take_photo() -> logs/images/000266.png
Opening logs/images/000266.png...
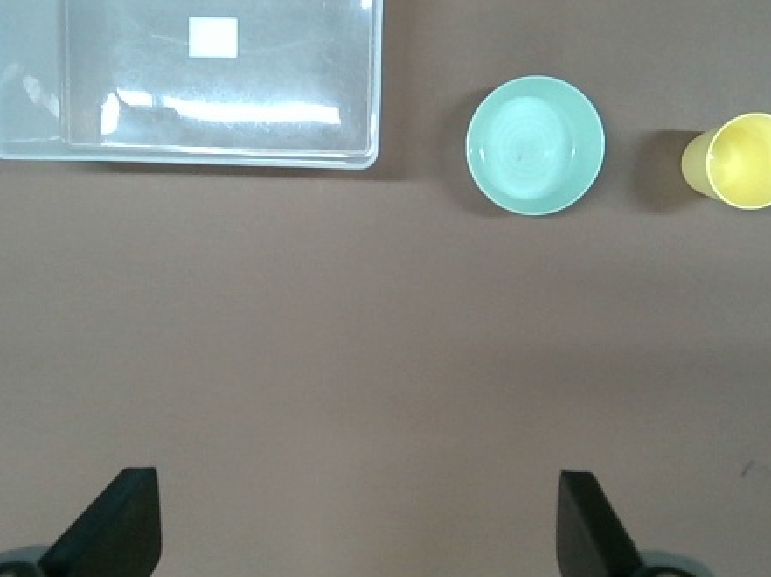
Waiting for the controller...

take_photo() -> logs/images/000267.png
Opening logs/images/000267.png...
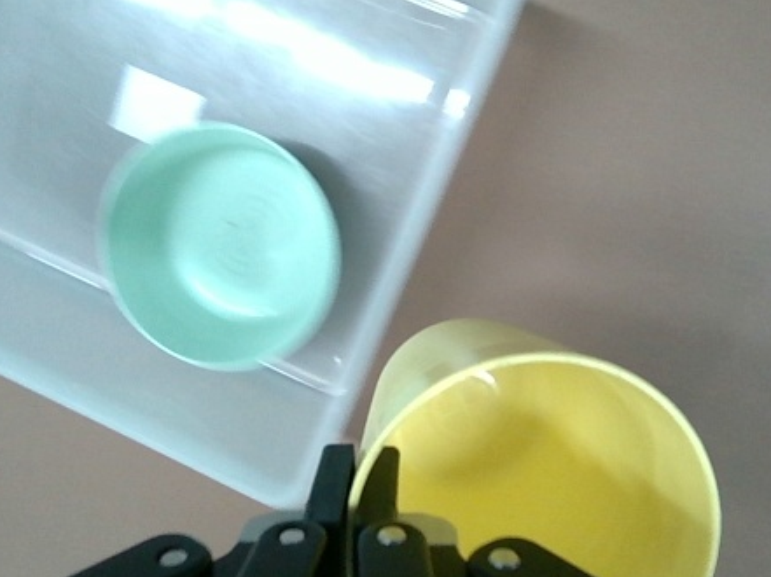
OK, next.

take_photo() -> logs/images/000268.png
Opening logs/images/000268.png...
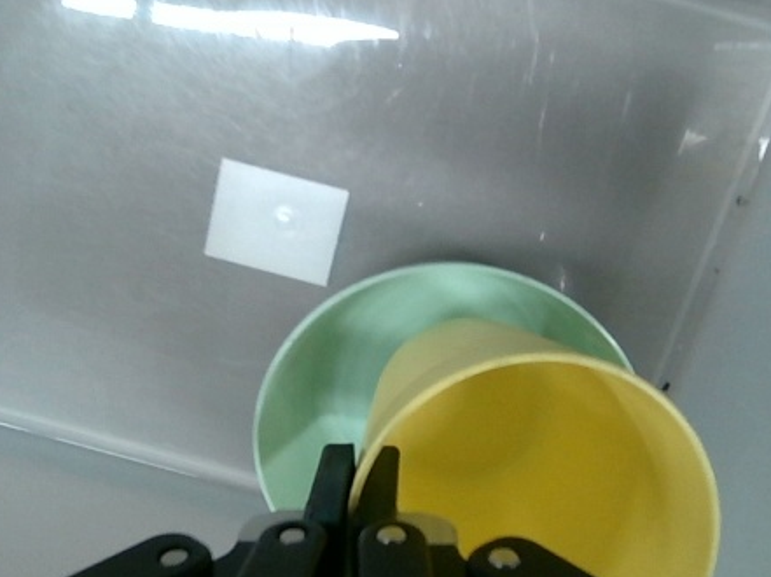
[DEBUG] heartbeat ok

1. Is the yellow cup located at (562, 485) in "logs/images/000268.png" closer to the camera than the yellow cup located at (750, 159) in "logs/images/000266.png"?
Yes.
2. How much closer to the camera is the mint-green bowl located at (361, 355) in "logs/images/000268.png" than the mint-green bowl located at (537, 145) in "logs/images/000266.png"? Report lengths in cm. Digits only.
40.7
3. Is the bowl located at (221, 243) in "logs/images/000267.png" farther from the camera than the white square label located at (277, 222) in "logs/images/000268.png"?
Yes.
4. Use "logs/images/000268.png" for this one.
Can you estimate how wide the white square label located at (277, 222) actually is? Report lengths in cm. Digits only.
4.6
